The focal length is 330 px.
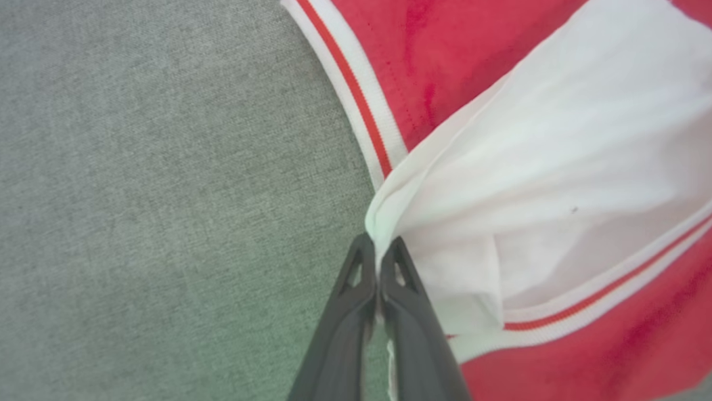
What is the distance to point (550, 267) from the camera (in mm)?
107

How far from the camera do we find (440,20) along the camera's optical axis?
116 millimetres

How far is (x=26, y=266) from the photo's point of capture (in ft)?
0.469

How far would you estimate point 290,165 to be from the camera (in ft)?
0.414

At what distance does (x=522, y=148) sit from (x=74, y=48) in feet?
0.620

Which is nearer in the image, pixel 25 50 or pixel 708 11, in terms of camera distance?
pixel 708 11

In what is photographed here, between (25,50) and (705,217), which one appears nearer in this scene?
(705,217)

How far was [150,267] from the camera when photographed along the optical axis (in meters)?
0.133

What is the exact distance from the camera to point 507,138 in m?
0.103

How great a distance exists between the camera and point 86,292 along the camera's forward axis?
0.137m

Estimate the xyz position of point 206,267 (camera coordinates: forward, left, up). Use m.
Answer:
(0.129, 0.056, -0.025)

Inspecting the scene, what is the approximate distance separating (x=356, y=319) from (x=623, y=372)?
0.351ft

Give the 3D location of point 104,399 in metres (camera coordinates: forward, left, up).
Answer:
(0.135, 0.098, -0.078)

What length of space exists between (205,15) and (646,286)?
197 mm

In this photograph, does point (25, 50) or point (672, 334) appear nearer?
point (672, 334)

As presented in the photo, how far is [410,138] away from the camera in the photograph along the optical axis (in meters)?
0.112

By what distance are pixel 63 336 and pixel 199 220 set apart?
2.96 inches

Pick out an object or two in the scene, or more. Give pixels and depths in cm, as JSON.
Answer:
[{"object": "white sleeve", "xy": [560, 175], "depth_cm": 10.3}]
